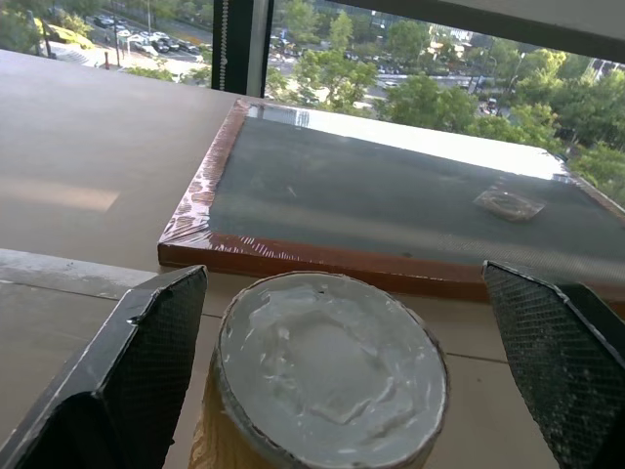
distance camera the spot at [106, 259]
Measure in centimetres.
21.3
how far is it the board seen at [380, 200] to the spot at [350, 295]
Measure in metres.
0.214
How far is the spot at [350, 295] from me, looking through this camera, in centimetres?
9.8
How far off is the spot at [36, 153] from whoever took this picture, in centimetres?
30.7
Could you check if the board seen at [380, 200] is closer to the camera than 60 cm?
Yes
